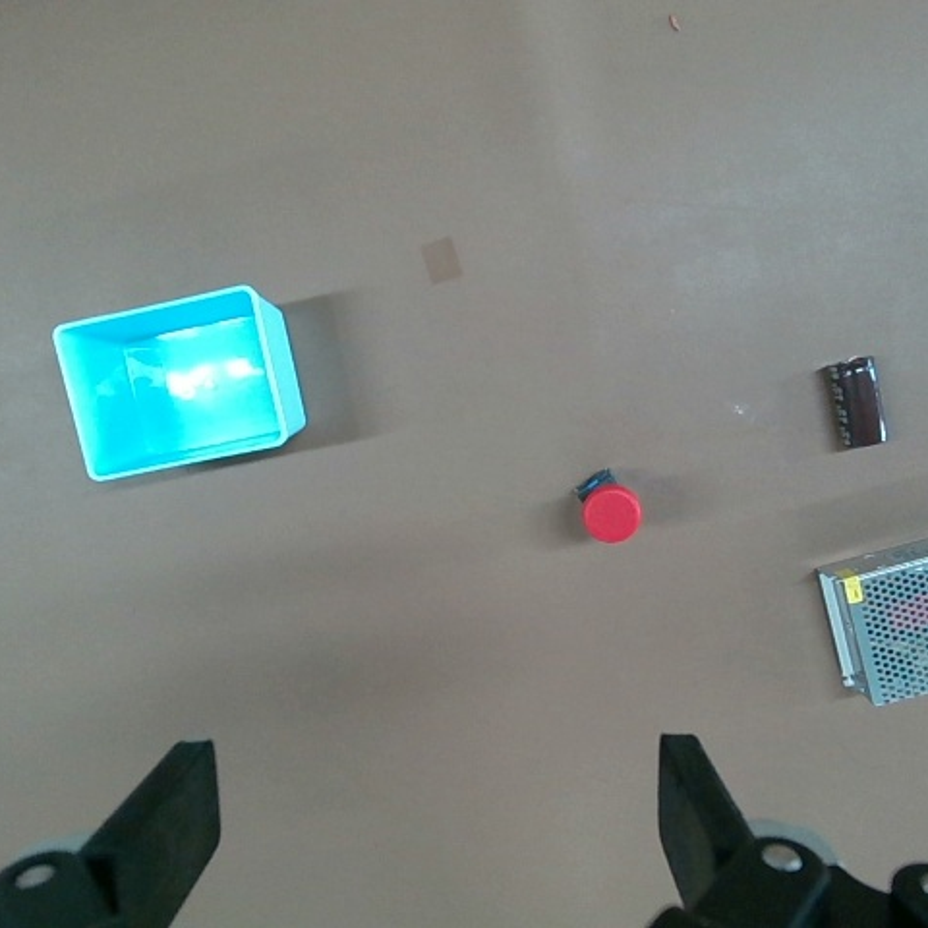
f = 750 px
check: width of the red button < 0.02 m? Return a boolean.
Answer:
False
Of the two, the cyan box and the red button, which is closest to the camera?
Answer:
red button
